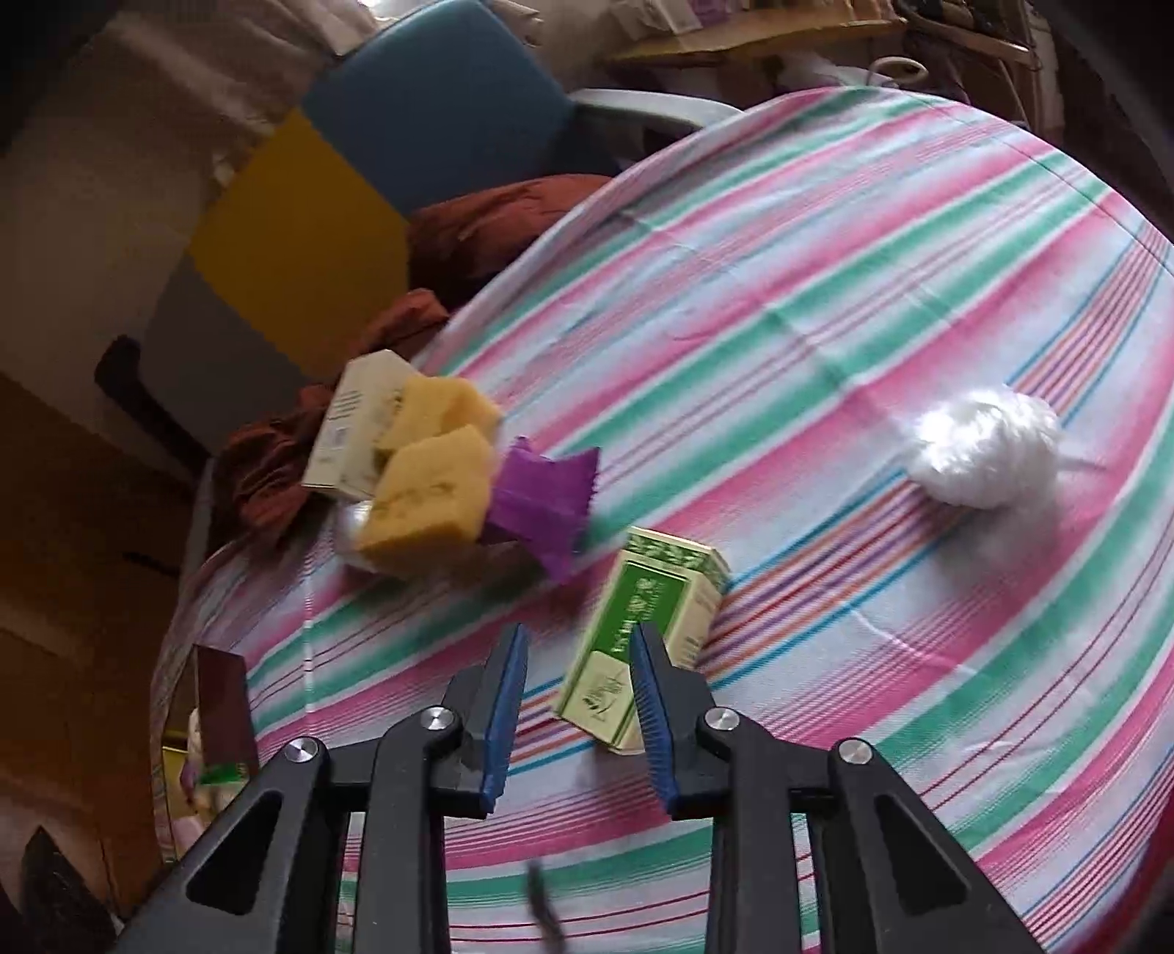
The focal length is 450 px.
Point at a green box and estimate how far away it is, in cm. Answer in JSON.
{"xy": [645, 596], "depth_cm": 14.2}
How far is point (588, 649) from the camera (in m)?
0.145
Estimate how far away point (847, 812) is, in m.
0.050
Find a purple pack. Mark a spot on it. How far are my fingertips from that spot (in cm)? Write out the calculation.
Where the fingertips would meet: at (580, 637), depth ≈ 12.9 cm
Purple pack: at (544, 507), depth ≈ 18.7 cm
Ahead = object depth - fingertip depth = 18.7 - 12.9 = 5.8 cm
Right of the fingertips ≈ -1.5 cm
Down from the fingertips ≈ -3.9 cm
Straight-line distance = √(ahead² + right² + down²) = √(5.8² + (-1.5)² + (-3.9)²) = 7.1 cm
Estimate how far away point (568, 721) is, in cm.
13.8
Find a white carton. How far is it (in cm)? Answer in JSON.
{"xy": [360, 434], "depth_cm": 25.2}
